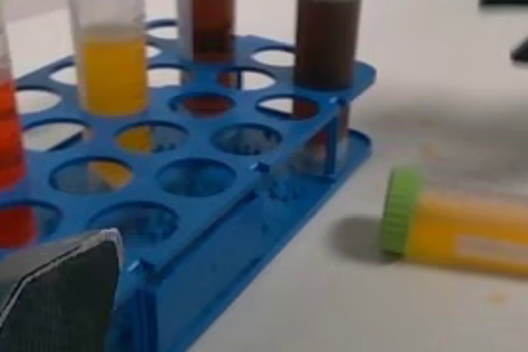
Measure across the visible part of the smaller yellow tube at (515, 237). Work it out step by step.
Real size ≈ 3.1 cm
Endpoints: (508, 272), (524, 197)
Size in pixels = √((524 - 508)² + (272 - 197)²) = 77 px
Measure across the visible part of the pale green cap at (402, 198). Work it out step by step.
Real size ≈ 3.5 cm
Endpoints: (391, 253), (409, 167)
Size in pixels = √((409 - 391)² + (253 - 167)²) = 88 px
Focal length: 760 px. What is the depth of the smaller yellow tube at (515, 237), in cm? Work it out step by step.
Depth = focal length · real size / size in pixels = 760 · 3.1 / 77 = 30.6 cm
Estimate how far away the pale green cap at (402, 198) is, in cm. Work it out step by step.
Depth = focal length · real size / size in pixels = 760 · 3.5 / 88 = 30.2 cm
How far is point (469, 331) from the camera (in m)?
0.266
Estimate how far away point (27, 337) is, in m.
0.074
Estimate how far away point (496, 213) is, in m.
0.295
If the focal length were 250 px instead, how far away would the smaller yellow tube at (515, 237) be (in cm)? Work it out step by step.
Depth = focal length · real size / size in pixels = 250 · 3.1 / 77 = 10.1 cm
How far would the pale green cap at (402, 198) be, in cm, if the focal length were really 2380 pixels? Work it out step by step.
Depth = focal length · real size / size in pixels = 2380 · 3.5 / 88 = 94.7 cm
